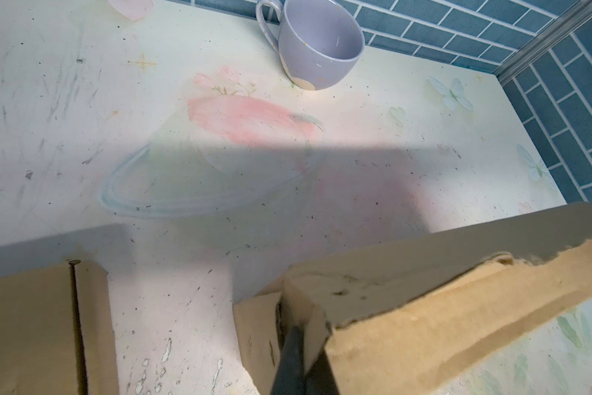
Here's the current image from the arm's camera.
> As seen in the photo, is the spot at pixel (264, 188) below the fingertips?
no
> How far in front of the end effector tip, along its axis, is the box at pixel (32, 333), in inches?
1.7 in
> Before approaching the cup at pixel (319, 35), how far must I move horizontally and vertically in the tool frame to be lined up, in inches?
1.4 in to the right, 4.5 in up
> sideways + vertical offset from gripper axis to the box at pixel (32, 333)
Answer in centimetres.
16.4 cm to the left, 5.4 cm down
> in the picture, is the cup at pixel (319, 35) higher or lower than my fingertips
higher
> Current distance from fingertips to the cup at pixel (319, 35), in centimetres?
41.0 cm
